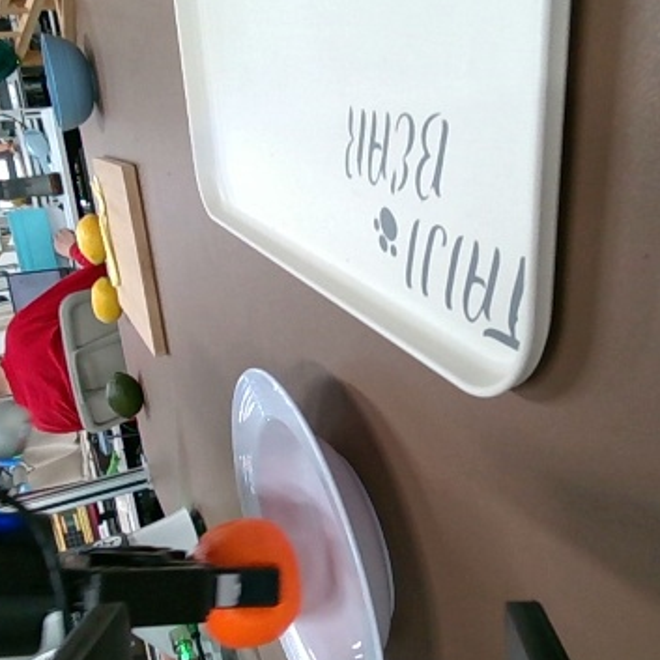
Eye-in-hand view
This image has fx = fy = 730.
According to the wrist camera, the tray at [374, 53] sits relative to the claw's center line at 16 cm up.
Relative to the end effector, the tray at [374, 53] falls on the right.
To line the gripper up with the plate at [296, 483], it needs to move 3 cm left.
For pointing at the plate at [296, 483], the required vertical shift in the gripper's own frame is down.
